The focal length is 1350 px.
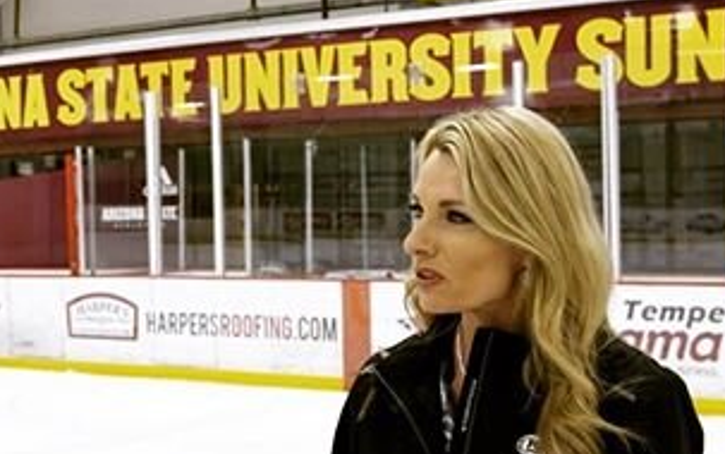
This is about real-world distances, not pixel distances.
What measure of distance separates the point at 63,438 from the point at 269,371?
286 cm

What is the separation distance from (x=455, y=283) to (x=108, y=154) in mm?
11672

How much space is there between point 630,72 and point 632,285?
191 cm

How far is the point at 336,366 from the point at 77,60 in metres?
4.79

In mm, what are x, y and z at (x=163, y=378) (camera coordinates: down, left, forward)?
(1244, 1622, 10916)

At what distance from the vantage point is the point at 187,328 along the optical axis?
11.0 m

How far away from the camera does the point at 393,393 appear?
168 centimetres

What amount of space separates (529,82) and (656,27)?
40.1 inches

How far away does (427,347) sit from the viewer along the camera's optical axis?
5.72 ft

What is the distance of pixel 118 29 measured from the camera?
16.7m

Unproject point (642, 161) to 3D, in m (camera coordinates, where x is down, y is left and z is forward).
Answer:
(-0.53, -2.26, 11.34)

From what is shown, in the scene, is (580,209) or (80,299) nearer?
(580,209)

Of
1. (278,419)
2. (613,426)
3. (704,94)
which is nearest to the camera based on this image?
(613,426)

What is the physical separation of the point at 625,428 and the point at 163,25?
15.3m

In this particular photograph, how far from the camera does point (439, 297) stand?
166 centimetres

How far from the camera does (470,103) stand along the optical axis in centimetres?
1111

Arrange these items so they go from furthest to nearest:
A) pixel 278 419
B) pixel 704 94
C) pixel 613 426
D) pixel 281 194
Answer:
pixel 281 194
pixel 704 94
pixel 278 419
pixel 613 426

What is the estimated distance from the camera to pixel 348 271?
12154 millimetres

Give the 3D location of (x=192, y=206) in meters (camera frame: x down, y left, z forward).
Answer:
(-0.19, 1.57, 12.43)

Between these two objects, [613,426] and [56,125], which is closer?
[613,426]

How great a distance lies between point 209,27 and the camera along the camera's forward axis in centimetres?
1606

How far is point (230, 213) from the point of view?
12.3m
